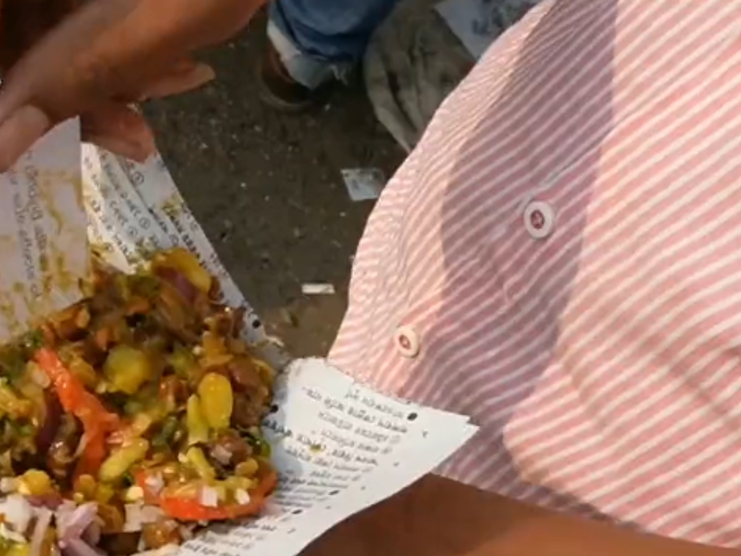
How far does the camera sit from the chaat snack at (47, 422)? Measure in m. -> 0.50 metres.
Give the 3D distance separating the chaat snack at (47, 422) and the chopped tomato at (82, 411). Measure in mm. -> 10 millimetres.
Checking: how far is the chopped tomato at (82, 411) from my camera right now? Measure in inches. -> 20 inches.
